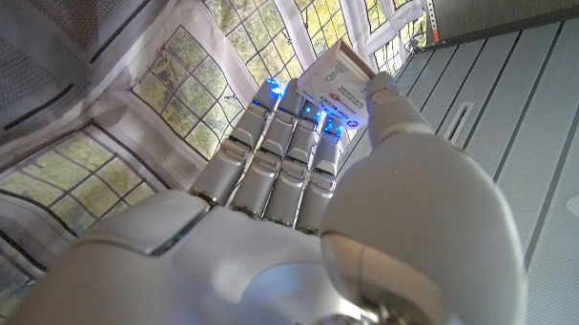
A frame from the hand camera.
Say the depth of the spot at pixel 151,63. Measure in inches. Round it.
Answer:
18
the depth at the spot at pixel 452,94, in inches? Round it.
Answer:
52
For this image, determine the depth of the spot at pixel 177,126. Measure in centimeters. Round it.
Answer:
47
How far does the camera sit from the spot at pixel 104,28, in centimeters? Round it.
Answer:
42
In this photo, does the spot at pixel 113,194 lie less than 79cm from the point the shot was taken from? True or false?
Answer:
true
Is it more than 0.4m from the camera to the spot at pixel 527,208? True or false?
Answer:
true
